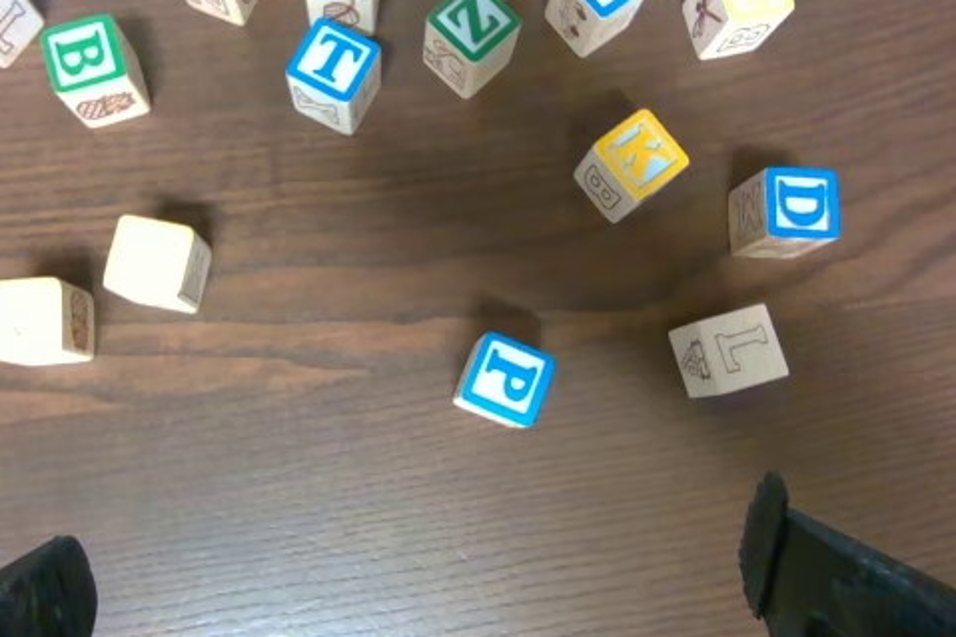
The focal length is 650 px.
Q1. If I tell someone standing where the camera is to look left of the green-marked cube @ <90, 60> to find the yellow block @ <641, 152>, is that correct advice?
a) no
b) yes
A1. a

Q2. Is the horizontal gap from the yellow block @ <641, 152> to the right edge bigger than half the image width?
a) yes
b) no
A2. b

